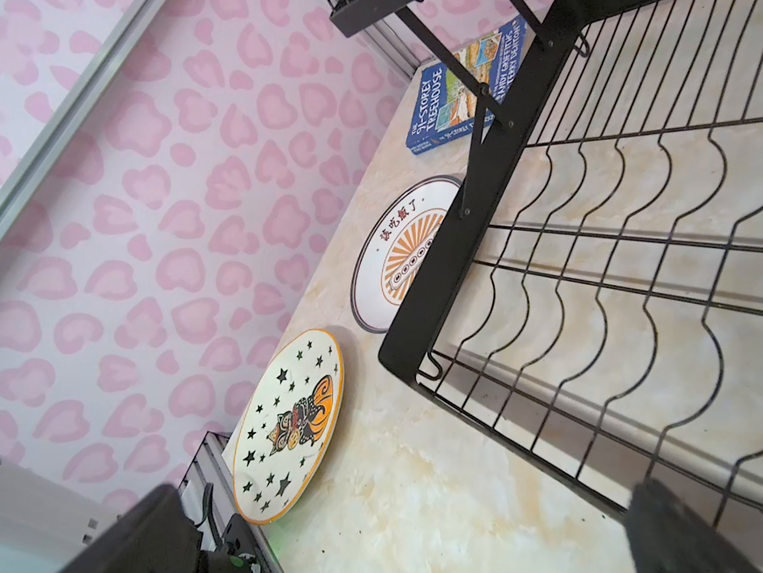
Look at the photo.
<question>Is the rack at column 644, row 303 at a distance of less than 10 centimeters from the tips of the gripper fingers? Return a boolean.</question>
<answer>False</answer>
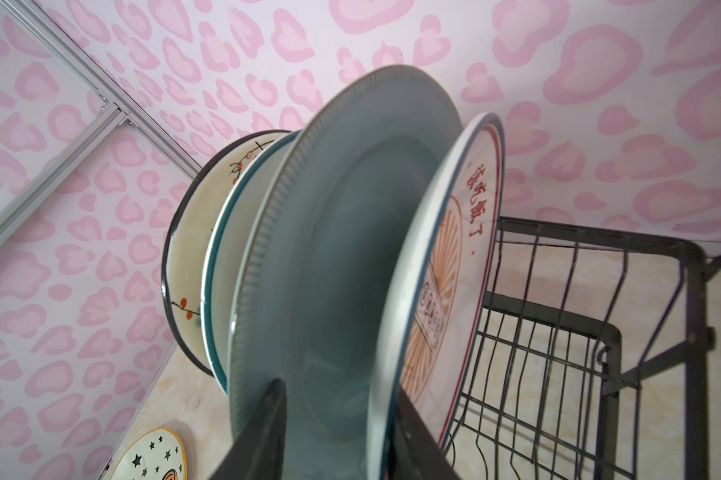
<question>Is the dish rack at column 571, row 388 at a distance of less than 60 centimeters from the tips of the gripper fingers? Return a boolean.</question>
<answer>True</answer>
